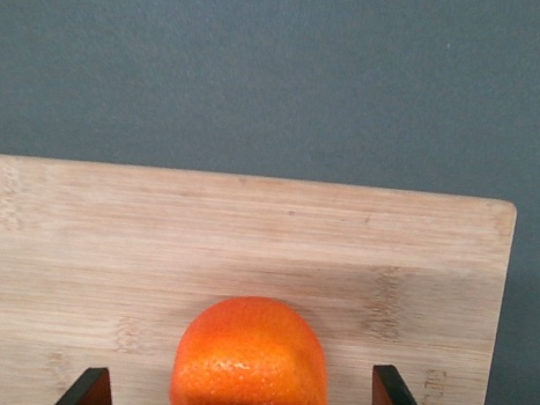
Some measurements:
[request] Pushing the cutting board located at column 45, row 270 rightward: does that bring it nearer the image centre?
[reply] Yes.
[request] If this photo were mirrored side-to-side, on which side of centre would the cutting board located at column 45, row 270 be: left or right?
[reply] Right.
